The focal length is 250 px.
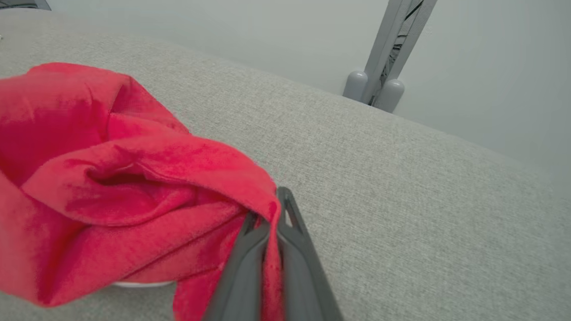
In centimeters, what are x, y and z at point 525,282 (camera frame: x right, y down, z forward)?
(16.0, 8.2, 17.1)

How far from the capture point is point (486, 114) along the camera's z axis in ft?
1.54

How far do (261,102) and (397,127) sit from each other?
0.14m

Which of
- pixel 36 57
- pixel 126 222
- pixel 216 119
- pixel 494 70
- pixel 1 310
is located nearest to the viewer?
pixel 126 222

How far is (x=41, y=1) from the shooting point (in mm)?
648

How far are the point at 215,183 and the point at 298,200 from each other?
0.318ft

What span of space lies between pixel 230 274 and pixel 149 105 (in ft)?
0.44

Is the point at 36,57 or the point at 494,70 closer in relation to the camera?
the point at 36,57

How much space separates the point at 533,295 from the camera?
0.17 metres

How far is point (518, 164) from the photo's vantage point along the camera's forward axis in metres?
0.25

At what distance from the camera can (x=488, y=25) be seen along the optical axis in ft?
1.20

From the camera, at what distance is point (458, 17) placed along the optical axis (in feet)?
1.23

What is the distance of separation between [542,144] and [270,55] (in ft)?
1.79

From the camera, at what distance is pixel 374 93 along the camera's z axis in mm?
533

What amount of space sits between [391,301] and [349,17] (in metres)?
0.43

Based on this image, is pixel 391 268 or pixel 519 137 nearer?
pixel 391 268

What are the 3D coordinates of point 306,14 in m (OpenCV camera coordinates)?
(0.038, -0.264, 0.446)

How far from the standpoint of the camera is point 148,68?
262 mm

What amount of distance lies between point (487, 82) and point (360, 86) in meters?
0.21

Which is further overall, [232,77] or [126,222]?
[232,77]

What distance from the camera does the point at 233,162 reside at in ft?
0.35

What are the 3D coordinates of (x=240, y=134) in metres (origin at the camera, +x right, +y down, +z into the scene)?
(-0.039, -0.023, 0.214)

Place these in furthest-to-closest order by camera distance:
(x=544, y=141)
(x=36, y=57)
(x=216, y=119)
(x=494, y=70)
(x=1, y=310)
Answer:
(x=544, y=141)
(x=494, y=70)
(x=36, y=57)
(x=216, y=119)
(x=1, y=310)
